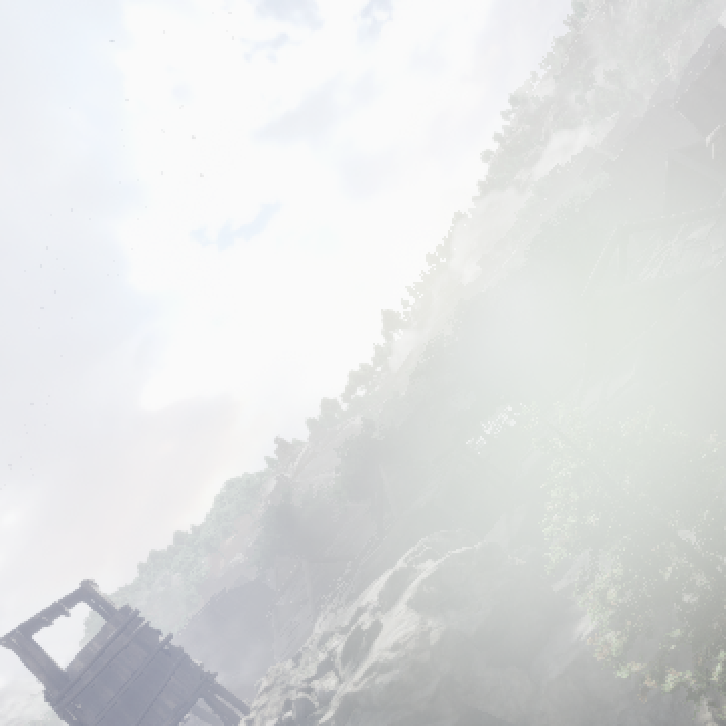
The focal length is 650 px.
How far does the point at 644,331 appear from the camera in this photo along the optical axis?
2397cm

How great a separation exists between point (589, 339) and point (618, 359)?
4.66ft

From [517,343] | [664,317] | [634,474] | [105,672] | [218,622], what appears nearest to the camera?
[634,474]

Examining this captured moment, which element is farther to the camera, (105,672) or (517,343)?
(517,343)

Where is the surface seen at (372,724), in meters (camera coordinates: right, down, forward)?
(0.42, 8.47, 16.49)

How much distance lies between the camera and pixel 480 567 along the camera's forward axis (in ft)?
60.9

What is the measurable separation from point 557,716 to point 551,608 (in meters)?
3.81

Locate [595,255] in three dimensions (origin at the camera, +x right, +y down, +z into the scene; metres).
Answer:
(16.88, -7.81, 43.76)

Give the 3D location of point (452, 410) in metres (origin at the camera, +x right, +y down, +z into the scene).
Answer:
(9.48, 4.48, 65.02)

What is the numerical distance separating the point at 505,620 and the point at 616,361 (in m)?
12.4

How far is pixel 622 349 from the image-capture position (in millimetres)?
25090

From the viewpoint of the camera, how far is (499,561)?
62.9 feet

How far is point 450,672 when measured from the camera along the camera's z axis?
16.1m

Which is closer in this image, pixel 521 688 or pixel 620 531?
pixel 620 531

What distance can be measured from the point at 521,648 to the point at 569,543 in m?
8.05

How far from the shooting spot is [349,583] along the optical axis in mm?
42941

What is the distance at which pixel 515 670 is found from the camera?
16.2 meters

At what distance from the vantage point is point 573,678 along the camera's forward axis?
50.9 ft

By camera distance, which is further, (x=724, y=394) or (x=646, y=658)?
(x=724, y=394)

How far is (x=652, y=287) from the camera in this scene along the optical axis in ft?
73.4

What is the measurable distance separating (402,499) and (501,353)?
1494 centimetres

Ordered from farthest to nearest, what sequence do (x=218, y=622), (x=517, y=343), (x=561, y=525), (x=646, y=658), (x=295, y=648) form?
(x=218, y=622) → (x=517, y=343) → (x=295, y=648) → (x=646, y=658) → (x=561, y=525)

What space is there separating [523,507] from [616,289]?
1601cm
